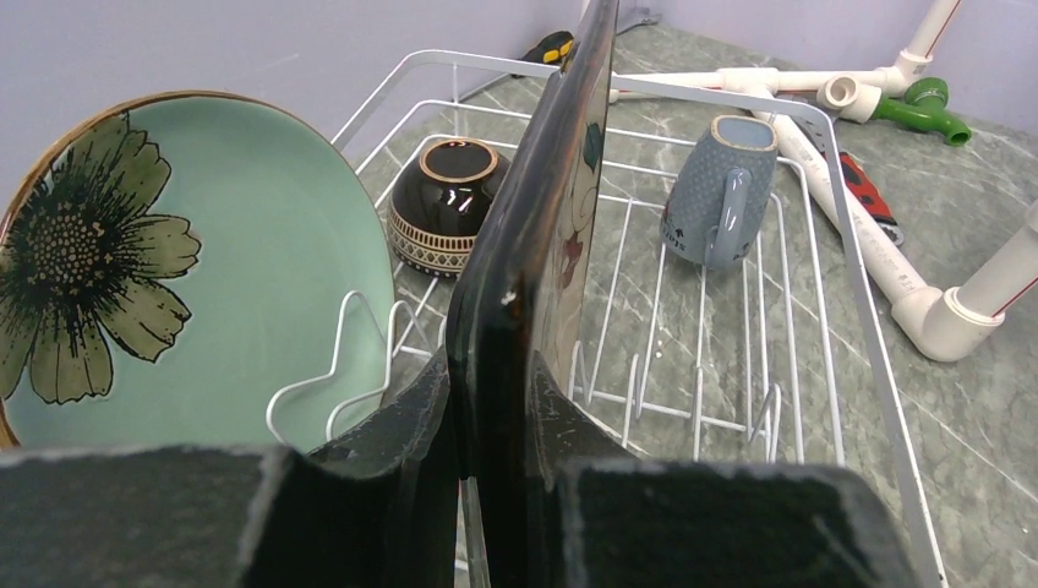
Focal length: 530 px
In the picture, is moving to the green plate @ 192,239 from the centre a move towards or away from the left edge? Towards
Laying a cloth over one half of the frame, left or right, which half leaves the part of the dish rack @ 765,428 covered? Right
A hand reaching in from which edge of the photo is more likely to knock the dish rack @ 765,428, left or right? Right
